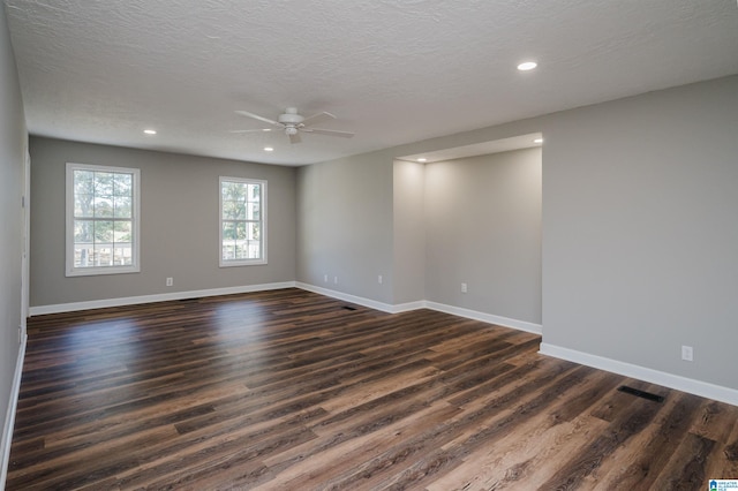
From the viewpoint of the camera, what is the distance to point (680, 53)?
2.73m

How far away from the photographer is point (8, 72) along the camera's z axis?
2430 millimetres

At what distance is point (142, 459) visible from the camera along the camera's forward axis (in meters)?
2.29

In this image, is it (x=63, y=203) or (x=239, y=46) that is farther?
(x=63, y=203)

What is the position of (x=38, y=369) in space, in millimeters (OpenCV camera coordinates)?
(-3017, 1132, 3664)

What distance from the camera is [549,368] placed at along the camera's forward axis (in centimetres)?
380

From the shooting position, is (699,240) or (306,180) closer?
(699,240)

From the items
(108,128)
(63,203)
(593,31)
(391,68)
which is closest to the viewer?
(593,31)

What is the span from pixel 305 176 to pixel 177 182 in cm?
237

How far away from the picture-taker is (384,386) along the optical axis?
3.35 meters

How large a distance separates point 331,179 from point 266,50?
4.63m

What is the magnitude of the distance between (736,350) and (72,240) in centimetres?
792

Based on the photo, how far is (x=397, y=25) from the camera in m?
2.39

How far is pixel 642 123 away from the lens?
11.6 feet

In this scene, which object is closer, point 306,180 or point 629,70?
point 629,70

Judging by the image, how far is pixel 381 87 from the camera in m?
3.43

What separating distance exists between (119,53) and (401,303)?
467cm

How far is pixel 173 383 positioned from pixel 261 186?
5.27 m

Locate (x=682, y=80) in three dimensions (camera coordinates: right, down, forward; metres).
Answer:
(2.49, -1.31, 3.19)

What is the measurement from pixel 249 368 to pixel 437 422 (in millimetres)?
1879

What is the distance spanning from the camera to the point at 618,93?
352 centimetres

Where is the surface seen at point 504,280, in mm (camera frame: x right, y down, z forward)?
(1816, 471, 5379)

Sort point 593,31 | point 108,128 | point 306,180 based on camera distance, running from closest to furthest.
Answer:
point 593,31 < point 108,128 < point 306,180
